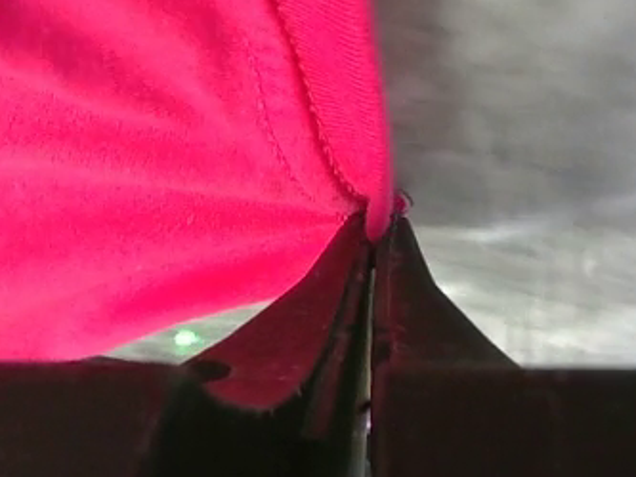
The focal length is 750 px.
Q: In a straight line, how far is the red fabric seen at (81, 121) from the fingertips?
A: roughly 0.058 metres
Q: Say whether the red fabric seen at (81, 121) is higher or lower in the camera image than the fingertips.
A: higher
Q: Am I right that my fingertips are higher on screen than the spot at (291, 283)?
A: yes
